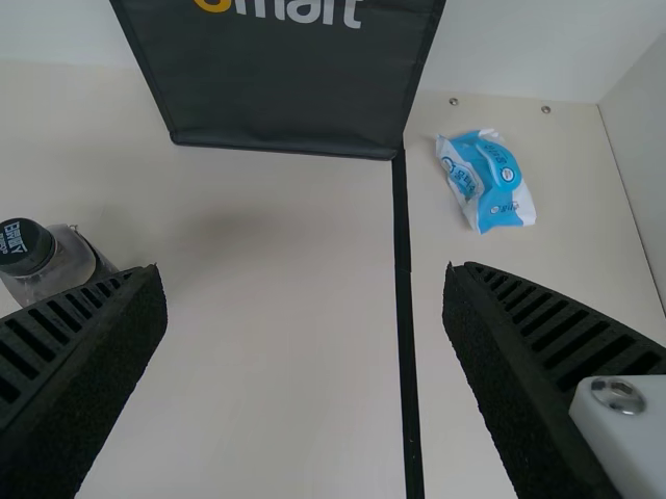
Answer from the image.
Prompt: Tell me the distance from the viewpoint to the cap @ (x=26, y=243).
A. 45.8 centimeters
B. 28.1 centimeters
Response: B. 28.1 centimeters

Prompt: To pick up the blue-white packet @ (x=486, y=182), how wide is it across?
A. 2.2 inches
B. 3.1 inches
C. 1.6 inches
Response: B. 3.1 inches

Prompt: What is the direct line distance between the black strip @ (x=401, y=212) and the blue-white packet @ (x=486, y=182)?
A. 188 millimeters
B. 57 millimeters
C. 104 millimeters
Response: C. 104 millimeters

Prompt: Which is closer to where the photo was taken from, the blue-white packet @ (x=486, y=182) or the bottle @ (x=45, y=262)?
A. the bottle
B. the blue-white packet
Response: A. the bottle

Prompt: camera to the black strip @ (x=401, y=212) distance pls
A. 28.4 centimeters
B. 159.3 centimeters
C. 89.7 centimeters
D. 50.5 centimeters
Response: D. 50.5 centimeters

